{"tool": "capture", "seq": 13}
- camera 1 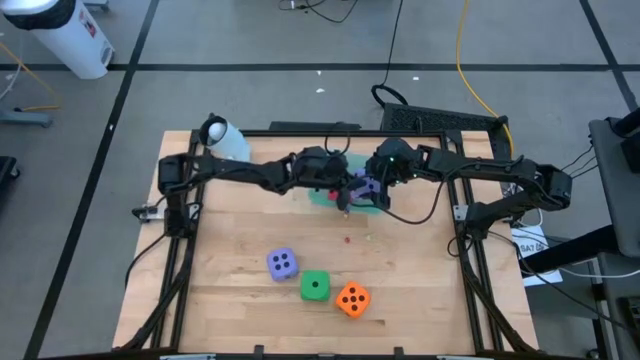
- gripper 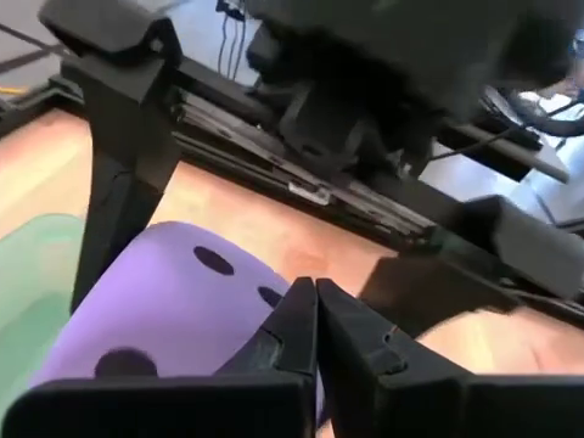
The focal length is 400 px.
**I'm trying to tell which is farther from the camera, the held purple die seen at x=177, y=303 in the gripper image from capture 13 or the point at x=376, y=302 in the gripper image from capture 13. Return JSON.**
{"value": "point at x=376, y=302 in the gripper image from capture 13"}

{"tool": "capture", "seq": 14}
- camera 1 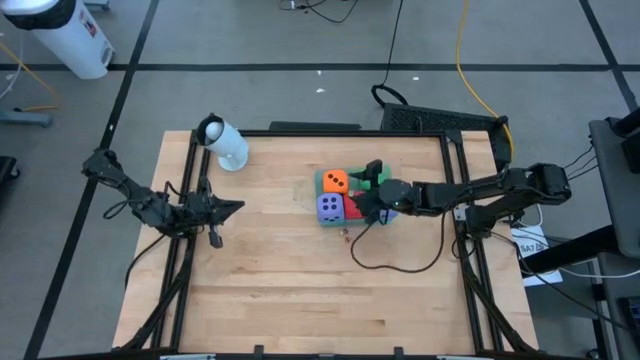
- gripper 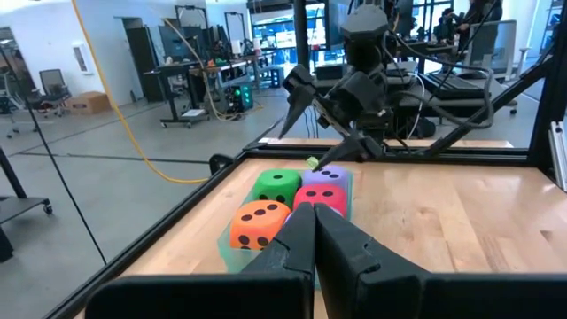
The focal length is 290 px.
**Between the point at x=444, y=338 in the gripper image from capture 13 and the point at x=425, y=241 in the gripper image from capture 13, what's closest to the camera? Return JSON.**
{"value": "point at x=425, y=241 in the gripper image from capture 13"}

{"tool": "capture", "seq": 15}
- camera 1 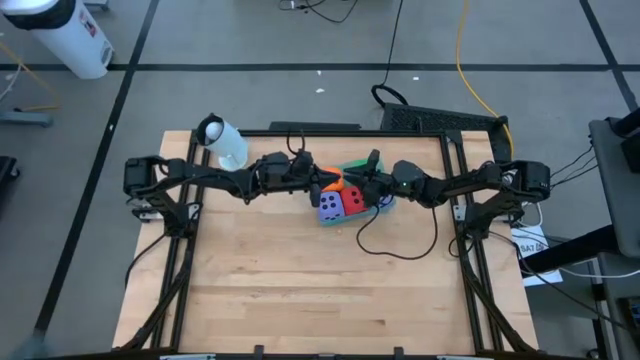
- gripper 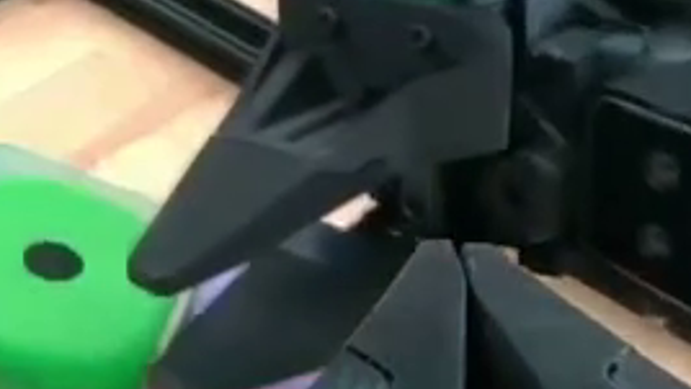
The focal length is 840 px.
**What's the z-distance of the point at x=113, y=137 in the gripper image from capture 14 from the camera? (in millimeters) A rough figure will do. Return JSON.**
{"value_mm": 4472}

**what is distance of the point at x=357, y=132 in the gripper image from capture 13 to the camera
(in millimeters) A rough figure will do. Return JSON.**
{"value_mm": 109}

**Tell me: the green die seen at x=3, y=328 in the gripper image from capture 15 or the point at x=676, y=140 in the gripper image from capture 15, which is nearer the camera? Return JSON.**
{"value": "point at x=676, y=140 in the gripper image from capture 15"}

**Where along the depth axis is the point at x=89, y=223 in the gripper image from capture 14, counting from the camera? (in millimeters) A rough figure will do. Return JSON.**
{"value_mm": 2237}

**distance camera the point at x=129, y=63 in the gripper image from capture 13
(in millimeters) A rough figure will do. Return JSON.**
{"value_mm": 109}

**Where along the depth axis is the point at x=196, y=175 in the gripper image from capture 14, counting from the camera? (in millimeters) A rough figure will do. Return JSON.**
{"value_mm": 2918}

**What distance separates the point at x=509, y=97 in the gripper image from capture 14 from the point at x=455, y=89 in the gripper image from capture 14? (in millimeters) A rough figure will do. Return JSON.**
{"value_mm": 415}

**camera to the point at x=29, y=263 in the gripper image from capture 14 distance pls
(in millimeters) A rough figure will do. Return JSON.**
{"value_mm": 1864}

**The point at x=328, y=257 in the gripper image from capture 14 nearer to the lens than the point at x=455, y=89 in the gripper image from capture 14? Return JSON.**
{"value": true}

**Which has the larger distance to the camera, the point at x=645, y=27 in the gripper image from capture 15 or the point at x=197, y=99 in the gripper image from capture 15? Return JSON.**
{"value": "point at x=197, y=99 in the gripper image from capture 15"}

